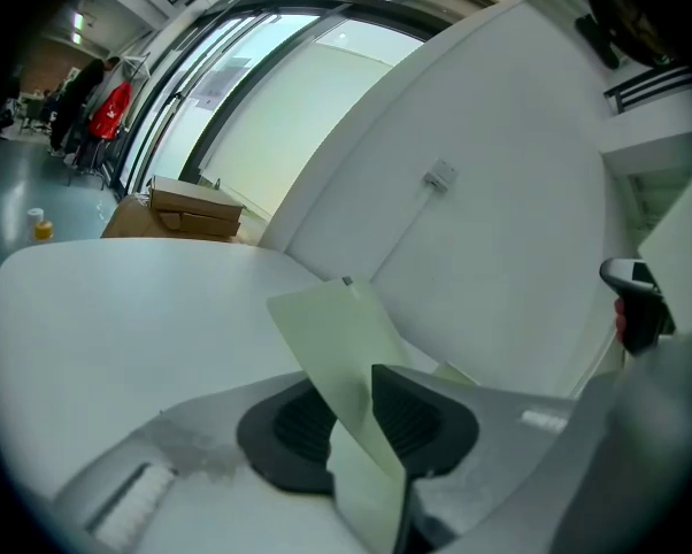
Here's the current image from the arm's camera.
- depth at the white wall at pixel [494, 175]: 45 cm
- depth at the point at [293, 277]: 44 cm
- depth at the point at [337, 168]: 49 cm
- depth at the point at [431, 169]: 45 cm
